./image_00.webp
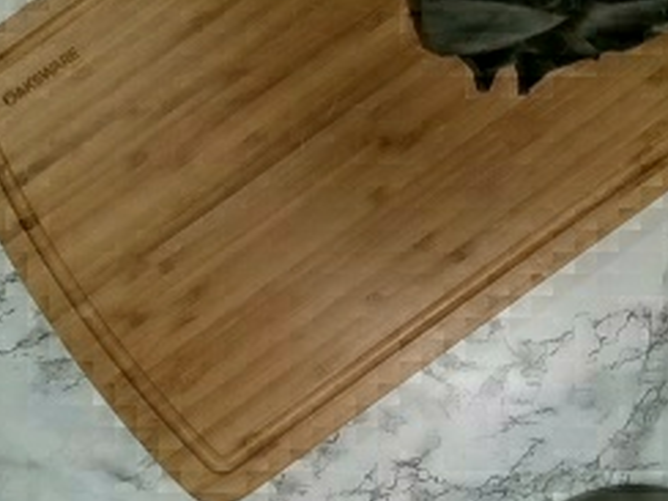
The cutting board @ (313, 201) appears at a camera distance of 0.45 m.
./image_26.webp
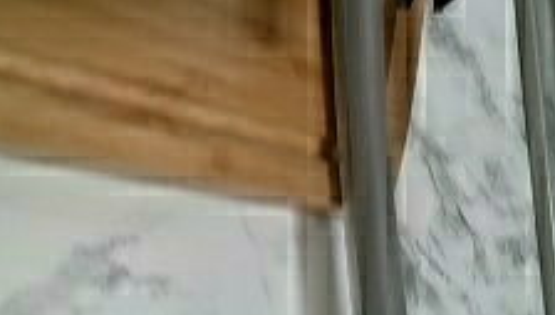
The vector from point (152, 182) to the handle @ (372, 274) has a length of 0.07 m.
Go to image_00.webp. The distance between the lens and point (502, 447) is 0.45 m.
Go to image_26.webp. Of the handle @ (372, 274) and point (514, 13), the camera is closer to the handle @ (372, 274).
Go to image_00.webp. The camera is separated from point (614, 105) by 0.44 m.
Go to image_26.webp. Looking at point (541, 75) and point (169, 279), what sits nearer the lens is point (169, 279).
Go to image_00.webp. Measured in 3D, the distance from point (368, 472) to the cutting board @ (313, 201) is 0.15 m.
